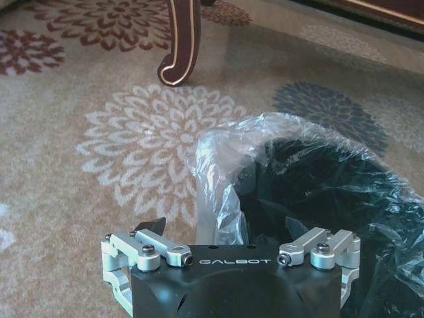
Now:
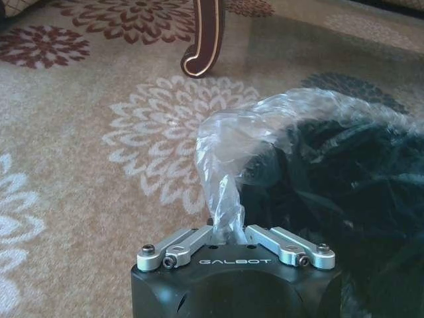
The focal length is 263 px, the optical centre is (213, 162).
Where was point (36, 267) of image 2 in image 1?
[4, 282]
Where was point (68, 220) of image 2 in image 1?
[39, 233]
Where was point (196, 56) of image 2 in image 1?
[172, 66]
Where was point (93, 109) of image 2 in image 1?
[67, 118]
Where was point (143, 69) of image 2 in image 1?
[119, 77]
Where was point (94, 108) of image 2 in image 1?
[68, 117]
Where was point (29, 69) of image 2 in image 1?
[0, 75]
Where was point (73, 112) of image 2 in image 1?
[46, 121]
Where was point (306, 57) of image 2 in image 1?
[281, 66]
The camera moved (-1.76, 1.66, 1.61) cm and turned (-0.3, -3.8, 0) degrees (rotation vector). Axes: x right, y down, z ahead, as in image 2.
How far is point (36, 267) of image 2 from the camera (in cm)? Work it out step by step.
Match in image 1: (4, 282)
Lens distortion: small
Without the rotation = (4, 282) rotated by (0.3, 3.8, 0) degrees = (32, 275)
Disparity in y = 275 - 267 = 8 px, too small to triangulate
Depth ≈ 35.6 cm
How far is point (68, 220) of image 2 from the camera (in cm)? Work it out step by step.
Match in image 1: (39, 233)
Lens distortion: small
Without the rotation = (39, 233) rotated by (0.3, 3.8, 0) degrees = (63, 229)
Disparity in y = 229 - 220 = 9 px, too small to triangulate
Depth ≈ 40.5 cm
